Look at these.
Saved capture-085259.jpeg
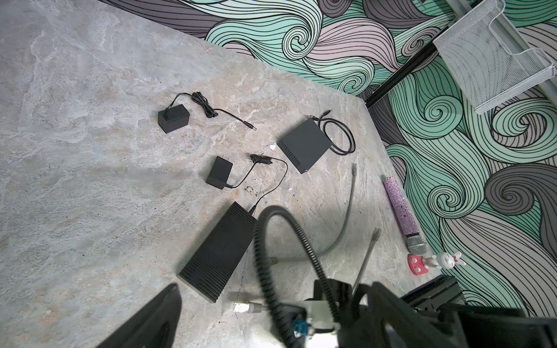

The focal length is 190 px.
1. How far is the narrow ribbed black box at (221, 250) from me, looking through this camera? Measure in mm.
318 mm
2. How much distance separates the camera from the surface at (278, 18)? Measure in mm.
567 mm
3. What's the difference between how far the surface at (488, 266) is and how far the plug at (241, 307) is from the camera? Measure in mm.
285 mm
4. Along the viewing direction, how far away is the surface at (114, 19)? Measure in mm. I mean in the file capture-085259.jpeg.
427 mm
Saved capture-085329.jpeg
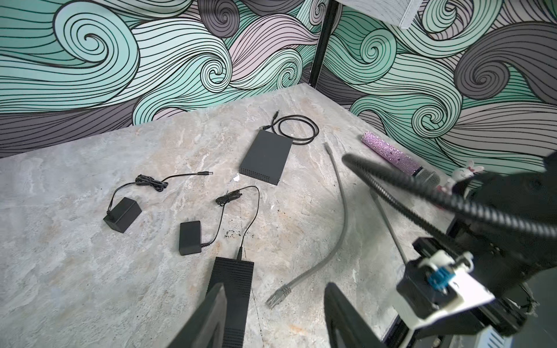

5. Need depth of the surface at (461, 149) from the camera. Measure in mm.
619 mm
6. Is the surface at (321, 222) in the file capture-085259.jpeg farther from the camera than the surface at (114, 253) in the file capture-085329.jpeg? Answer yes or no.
yes
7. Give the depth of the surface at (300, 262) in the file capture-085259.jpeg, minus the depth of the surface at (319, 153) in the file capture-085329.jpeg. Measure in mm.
-179 mm
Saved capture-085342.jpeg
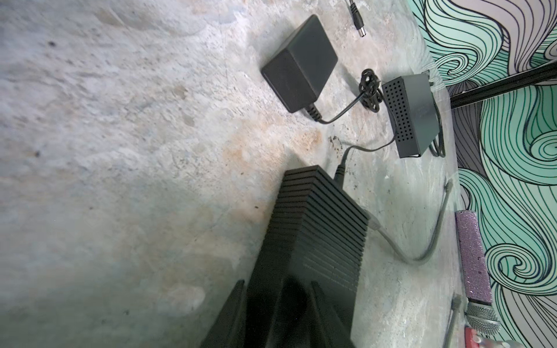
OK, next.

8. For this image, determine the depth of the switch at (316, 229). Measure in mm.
106 mm
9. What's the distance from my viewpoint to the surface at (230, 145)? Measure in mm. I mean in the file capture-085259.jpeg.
442 mm
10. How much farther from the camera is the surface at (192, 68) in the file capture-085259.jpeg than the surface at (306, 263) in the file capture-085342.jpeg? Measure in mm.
383 mm
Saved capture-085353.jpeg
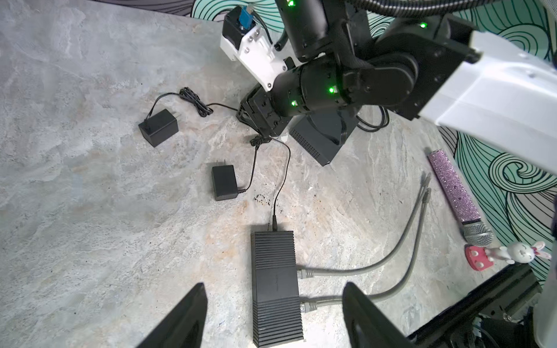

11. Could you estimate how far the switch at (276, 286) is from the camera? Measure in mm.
284 mm
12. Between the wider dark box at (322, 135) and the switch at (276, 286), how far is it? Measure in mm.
287 mm
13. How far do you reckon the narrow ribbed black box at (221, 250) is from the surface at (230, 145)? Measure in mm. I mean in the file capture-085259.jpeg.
219 mm
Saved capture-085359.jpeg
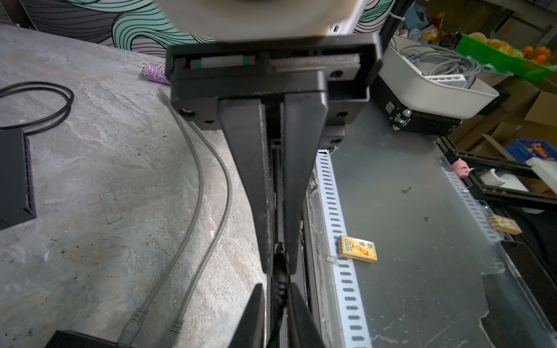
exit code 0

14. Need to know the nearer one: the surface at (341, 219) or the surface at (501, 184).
the surface at (341, 219)
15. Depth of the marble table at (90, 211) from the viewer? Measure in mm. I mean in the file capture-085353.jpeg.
265 mm
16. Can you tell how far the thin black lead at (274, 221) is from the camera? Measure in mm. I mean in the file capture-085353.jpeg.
329 mm
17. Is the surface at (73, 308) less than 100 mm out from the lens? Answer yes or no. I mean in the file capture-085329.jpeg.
no
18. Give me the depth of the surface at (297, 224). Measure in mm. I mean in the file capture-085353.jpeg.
358 mm
